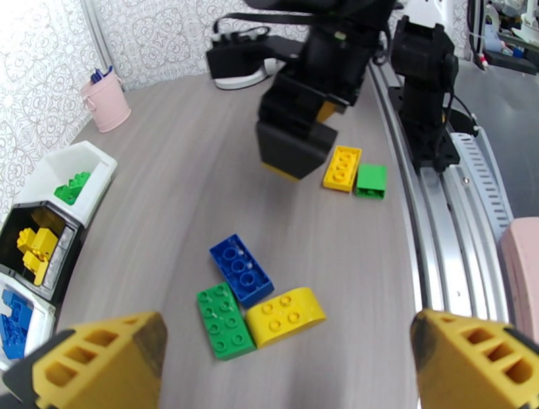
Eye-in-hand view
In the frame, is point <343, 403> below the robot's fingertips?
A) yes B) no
A) yes

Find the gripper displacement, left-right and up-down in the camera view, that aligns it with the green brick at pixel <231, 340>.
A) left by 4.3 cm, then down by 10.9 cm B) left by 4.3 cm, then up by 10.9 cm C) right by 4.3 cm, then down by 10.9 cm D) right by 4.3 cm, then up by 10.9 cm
A) left by 4.3 cm, then down by 10.9 cm

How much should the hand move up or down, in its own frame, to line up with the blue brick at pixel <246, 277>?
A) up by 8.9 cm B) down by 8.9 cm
B) down by 8.9 cm

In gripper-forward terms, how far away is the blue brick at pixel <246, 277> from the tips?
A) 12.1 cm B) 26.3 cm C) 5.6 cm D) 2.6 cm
A) 12.1 cm

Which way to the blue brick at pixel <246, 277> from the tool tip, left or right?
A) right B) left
B) left

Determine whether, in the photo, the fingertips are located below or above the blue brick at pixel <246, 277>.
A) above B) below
B) below

